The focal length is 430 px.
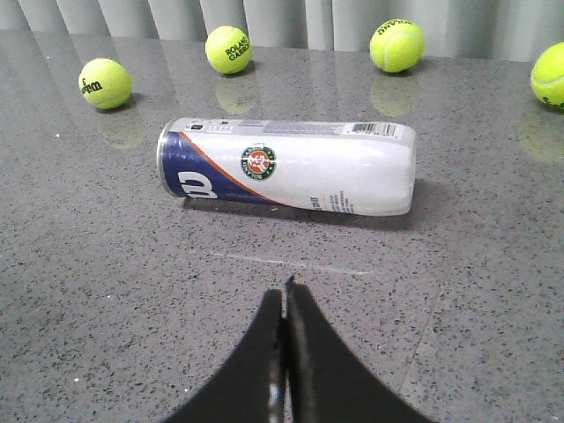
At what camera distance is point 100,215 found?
16.03 inches

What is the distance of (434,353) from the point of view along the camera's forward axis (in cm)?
25.7

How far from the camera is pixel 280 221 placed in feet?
1.212

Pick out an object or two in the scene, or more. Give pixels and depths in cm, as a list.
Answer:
- tennis can (292, 167): 34.0 cm

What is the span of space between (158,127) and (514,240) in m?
0.407

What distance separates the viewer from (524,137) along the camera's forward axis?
0.430m

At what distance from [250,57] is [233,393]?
0.645 metres

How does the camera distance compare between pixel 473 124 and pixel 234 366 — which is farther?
pixel 473 124

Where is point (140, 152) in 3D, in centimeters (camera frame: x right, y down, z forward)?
(-15.6, -5.5, 49.2)

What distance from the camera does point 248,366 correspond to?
0.253ft

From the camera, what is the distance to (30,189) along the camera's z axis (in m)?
0.457

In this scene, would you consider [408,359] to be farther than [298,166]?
No

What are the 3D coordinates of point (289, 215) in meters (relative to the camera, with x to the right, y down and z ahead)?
(0.009, 0.012, 0.374)

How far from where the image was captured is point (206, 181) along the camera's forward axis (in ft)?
1.204

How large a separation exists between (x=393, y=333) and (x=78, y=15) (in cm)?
99.6

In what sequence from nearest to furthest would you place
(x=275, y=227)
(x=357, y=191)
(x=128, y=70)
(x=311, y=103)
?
(x=357, y=191) → (x=275, y=227) → (x=311, y=103) → (x=128, y=70)

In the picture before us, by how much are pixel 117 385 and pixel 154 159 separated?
0.880 ft

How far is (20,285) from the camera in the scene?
0.345 meters
